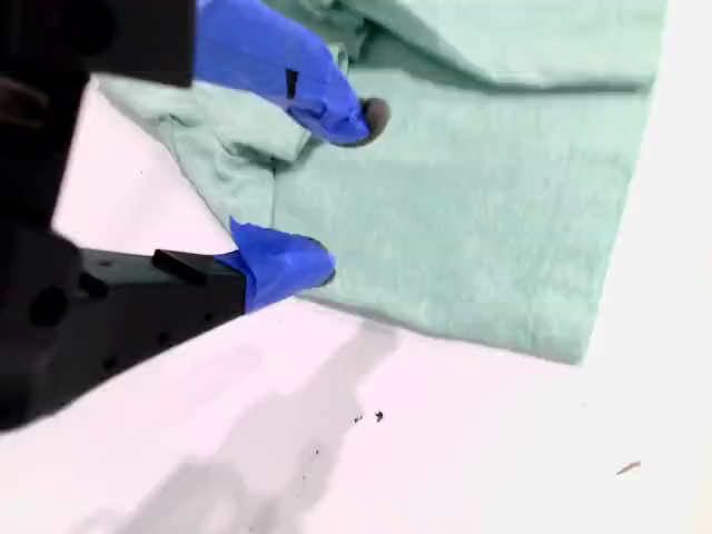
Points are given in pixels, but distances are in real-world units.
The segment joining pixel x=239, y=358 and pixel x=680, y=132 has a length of 196 mm.
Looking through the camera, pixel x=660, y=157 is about 188 mm away.
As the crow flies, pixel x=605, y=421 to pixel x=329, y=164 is 148 mm.
